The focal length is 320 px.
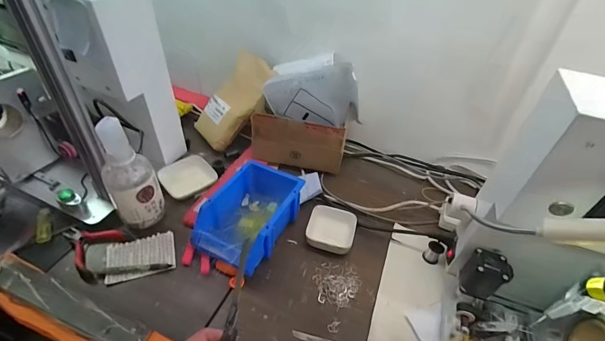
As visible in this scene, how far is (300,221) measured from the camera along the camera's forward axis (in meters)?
0.61

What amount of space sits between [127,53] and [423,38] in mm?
598

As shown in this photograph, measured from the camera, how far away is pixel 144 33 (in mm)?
530

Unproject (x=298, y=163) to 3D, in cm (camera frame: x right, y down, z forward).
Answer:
(-0.8, -1.5, 69.7)

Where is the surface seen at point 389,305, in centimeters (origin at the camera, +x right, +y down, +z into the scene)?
(13.4, 20.8, 49.6)

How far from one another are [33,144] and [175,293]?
45.0 centimetres

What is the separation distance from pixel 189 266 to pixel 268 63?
18.00 inches

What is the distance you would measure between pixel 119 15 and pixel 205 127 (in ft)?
1.03

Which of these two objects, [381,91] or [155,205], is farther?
[381,91]

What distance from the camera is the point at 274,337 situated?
1.497ft

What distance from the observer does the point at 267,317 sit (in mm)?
476

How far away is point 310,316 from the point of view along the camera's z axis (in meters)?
0.48

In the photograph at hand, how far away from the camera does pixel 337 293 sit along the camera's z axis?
0.51 m

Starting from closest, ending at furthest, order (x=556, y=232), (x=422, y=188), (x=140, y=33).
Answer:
(x=556, y=232), (x=140, y=33), (x=422, y=188)

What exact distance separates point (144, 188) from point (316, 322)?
346mm

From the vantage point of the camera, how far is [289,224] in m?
0.60

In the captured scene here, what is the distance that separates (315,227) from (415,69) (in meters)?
0.45

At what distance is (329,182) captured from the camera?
725mm

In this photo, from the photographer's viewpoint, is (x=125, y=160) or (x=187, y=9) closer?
(x=125, y=160)

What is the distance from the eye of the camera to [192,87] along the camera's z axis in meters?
0.89

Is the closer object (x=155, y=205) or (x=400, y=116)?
(x=155, y=205)

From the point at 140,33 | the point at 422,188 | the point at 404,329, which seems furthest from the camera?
the point at 422,188

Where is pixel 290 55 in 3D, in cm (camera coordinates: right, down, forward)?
(-2.7, -26.3, 73.6)
